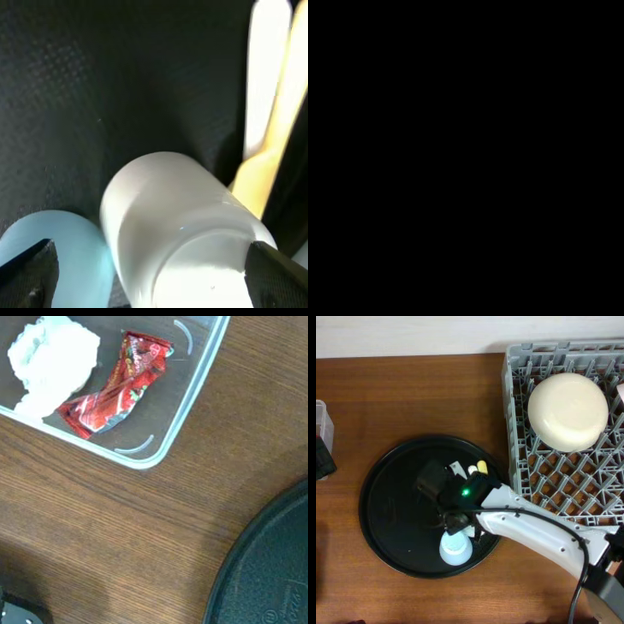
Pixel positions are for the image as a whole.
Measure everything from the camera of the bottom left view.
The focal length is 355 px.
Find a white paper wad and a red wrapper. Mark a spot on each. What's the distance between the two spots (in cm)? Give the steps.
White paper wad: pixel (53, 356), depth ≈ 30.8 cm
Red wrapper: pixel (117, 384), depth ≈ 30.6 cm
Difference in the image plane ≈ 6.1 cm
Depth difference = 30.8 − 30.6 = 0.2 cm
Straight-line distance = √(difference in the image plane² + depth difference²) = √(6.1² + 0.2²) = 6.1 cm
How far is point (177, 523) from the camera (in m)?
0.32
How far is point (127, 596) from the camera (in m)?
0.31
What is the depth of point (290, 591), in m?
0.31
